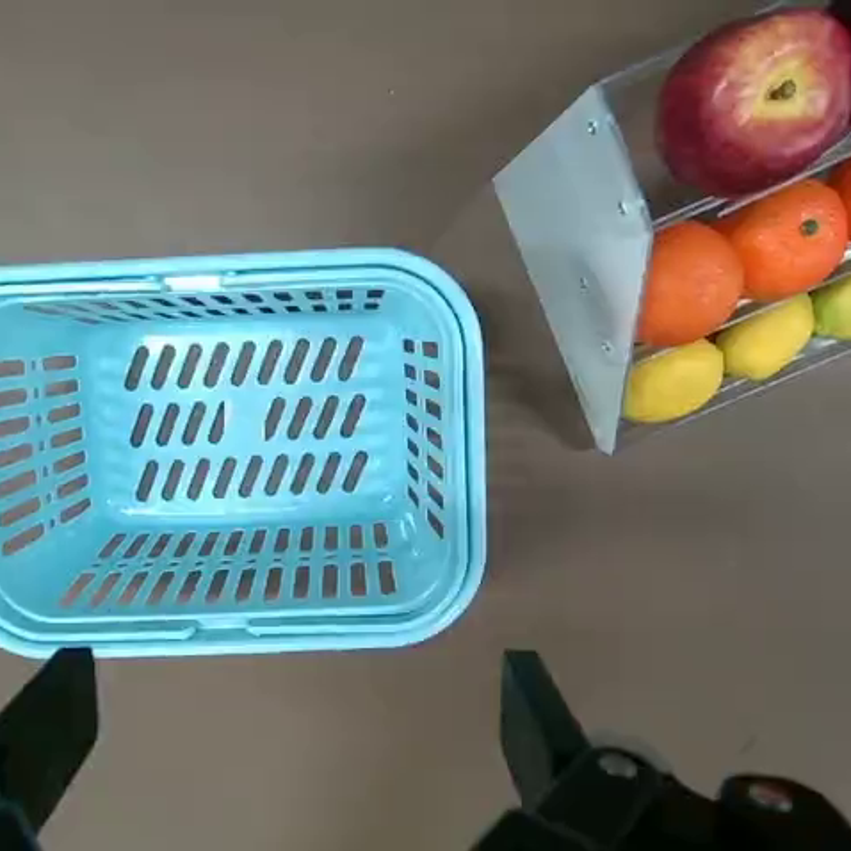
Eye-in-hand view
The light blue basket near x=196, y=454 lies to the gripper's left.
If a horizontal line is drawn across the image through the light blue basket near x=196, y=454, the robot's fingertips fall below it.
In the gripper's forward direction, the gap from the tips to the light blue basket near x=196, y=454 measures 42.2 cm.
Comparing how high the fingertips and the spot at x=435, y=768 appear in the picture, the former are higher.
